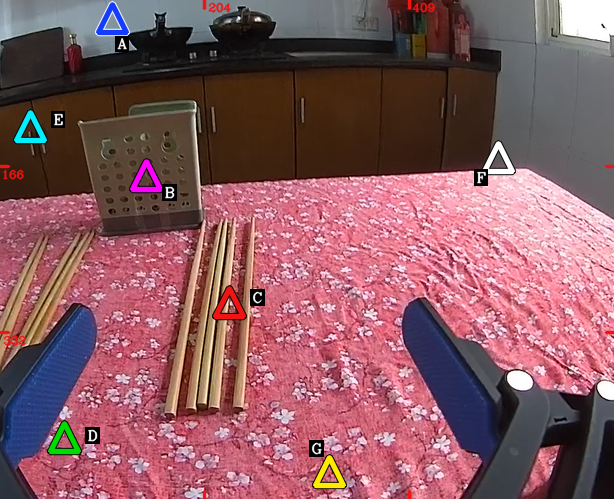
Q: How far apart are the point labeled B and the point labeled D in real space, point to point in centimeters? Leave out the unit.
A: 29.0
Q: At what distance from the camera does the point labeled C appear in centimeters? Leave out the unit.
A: 31.4
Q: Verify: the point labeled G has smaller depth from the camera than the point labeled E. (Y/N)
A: Y.
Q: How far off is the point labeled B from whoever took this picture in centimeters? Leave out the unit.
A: 37.6
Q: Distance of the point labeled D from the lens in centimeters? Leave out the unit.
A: 17.7
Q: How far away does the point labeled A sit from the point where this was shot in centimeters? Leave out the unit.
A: 147.3
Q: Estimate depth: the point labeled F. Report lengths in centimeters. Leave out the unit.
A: 184.8
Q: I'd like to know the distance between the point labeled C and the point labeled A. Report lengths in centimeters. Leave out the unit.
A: 195.3
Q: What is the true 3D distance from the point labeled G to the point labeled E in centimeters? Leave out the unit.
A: 164.7
